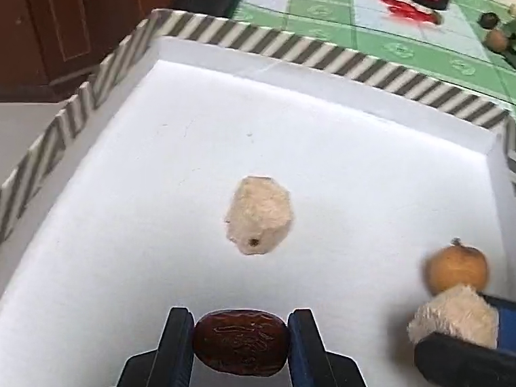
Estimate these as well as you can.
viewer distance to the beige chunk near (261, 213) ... 0.16 m.
